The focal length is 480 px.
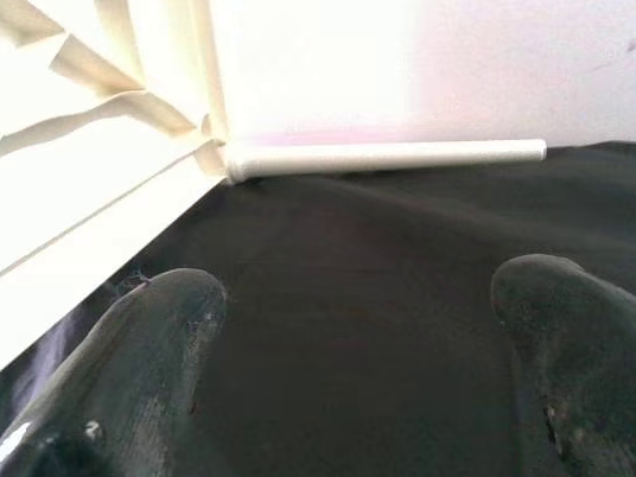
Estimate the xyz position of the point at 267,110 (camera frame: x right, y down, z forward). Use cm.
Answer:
(-6.0, -15.1, 56.8)

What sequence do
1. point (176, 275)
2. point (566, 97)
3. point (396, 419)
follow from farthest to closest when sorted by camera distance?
1. point (566, 97)
2. point (396, 419)
3. point (176, 275)

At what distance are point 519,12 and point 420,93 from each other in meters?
0.124

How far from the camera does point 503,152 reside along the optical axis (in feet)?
1.750

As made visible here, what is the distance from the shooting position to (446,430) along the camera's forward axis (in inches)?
10.43

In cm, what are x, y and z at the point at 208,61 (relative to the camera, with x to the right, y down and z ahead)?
(-11.9, -19.2, 52.0)

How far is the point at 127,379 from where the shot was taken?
0.063 m

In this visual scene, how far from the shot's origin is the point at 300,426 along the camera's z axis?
0.279 metres

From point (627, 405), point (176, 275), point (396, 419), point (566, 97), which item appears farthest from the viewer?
point (566, 97)

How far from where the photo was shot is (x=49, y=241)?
0.289m

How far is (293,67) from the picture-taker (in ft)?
1.788

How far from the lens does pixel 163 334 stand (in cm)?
7.3

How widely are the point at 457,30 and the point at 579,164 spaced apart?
0.641 feet

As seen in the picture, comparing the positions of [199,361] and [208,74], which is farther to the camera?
[208,74]

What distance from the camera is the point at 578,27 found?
486 mm

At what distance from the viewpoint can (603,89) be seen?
0.500m

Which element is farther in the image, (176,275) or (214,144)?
(214,144)

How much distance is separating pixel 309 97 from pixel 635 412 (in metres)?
0.529

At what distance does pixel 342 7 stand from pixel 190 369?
51.3cm

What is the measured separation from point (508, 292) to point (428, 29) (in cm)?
47.7

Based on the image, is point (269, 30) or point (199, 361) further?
point (269, 30)

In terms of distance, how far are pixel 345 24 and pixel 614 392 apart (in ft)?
1.705

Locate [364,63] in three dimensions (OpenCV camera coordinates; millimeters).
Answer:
(52, -194, 532)
